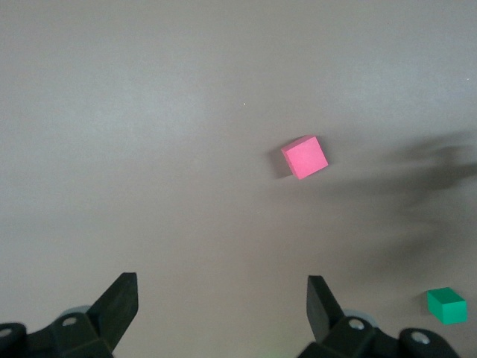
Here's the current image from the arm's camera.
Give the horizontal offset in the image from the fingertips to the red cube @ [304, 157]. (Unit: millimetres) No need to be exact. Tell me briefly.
Approximately 124 millimeters right.
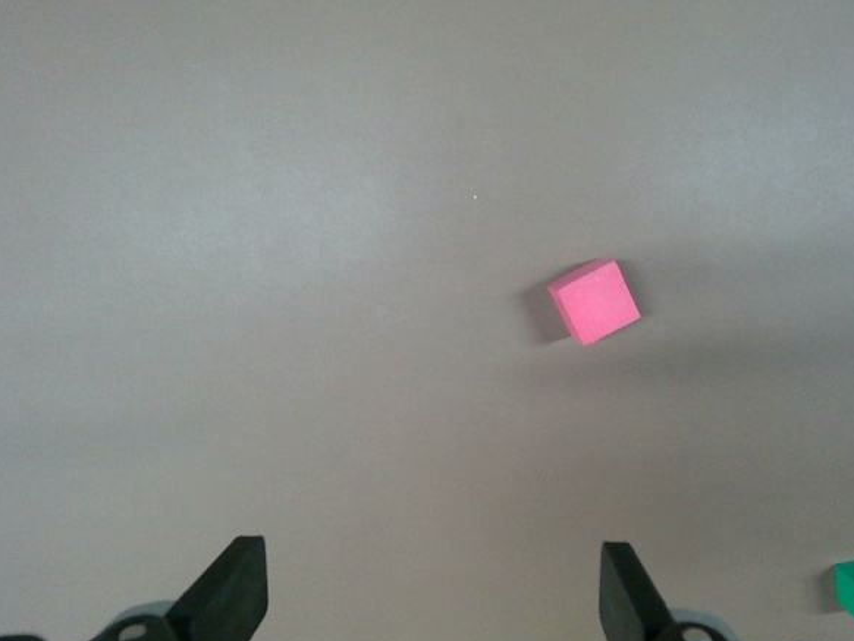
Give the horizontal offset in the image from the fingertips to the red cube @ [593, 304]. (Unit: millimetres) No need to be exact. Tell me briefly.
Approximately 123 millimeters right.
